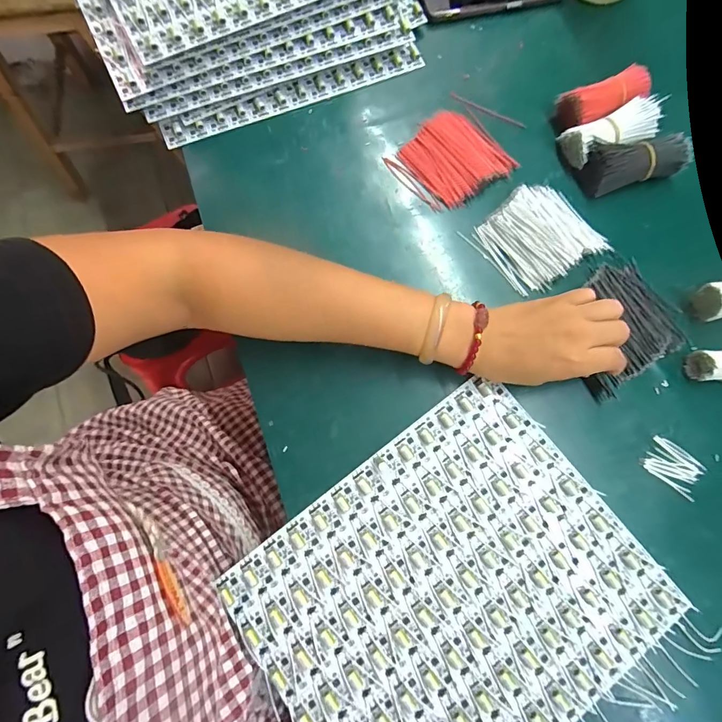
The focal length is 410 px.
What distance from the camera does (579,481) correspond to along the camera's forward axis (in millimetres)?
350

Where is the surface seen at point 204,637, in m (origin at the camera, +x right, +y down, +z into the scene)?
(-0.095, 0.167, 0.251)

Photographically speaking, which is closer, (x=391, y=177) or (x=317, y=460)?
(x=317, y=460)

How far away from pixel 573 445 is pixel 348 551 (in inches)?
8.31

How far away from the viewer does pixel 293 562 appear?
33.3cm

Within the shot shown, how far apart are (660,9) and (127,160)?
44.68 inches

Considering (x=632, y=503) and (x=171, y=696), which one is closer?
(x=171, y=696)

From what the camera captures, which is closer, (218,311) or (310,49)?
(218,311)

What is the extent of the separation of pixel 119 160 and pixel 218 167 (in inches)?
34.24

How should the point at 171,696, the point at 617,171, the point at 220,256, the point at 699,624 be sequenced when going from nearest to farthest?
the point at 171,696, the point at 220,256, the point at 699,624, the point at 617,171

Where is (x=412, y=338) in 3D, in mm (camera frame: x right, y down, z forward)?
(41, -18, 330)

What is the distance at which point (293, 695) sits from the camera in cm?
31.0

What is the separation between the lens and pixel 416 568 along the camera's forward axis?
1.090ft

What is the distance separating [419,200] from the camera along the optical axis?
415 millimetres

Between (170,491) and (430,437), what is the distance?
0.239 m

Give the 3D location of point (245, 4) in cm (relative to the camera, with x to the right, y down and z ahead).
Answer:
(-11.1, -34.2, 39.7)

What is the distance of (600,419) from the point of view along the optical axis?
36.6cm

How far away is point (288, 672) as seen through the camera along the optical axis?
0.314m

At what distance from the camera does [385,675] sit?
12.37 inches

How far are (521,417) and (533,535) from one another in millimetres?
96

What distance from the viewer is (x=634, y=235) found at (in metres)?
0.405

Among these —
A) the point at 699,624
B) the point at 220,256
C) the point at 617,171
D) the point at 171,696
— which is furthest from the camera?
the point at 617,171

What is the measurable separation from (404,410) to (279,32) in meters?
0.389
